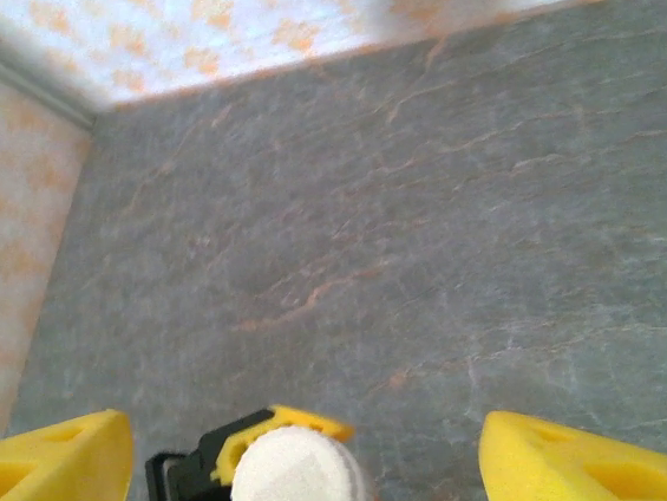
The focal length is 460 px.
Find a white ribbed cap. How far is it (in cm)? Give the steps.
Position in the image: (301, 490)
Edges: (233, 486), (368, 486)
Size in pixels = 368 − 233 = 135 px
True size ≈ 4.6 cm
Distance = focal length × true size / size in pixels = 460 × 4.6 / 135 = 15.7 cm
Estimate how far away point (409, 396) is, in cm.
38.0
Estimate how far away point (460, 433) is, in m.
0.35
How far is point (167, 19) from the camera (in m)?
0.53
